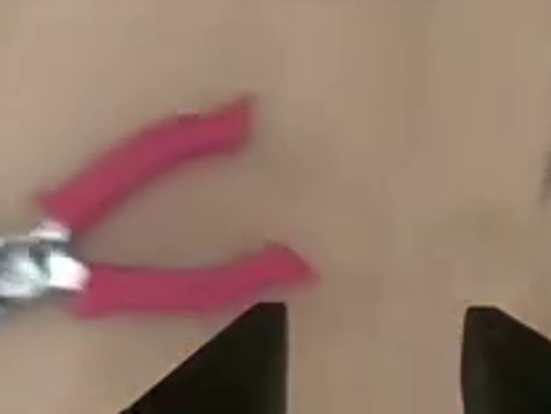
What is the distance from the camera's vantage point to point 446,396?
28.5 centimetres

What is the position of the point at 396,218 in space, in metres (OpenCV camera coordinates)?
(0.041, 0.004, 0.291)

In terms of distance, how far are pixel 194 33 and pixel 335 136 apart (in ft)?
0.197

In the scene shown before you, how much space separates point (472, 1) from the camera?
30.4 cm

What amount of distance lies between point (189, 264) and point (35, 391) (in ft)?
0.207

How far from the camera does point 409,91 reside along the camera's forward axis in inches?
11.73

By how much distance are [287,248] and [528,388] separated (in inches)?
7.53

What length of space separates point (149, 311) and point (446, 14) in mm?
146

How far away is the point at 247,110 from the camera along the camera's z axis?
10.96 inches

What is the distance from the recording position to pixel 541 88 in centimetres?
30.1

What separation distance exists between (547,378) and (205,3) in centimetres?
23.7

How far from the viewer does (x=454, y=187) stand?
11.59 inches

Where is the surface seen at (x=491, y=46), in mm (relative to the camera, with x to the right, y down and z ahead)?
(77, -57, 302)

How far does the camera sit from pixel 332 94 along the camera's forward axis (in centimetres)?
29.6

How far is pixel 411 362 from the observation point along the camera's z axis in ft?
0.937

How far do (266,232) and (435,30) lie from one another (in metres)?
0.094

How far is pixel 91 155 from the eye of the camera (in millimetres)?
287

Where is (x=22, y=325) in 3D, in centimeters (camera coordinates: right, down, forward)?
(-8.1, 3.8, 27.8)
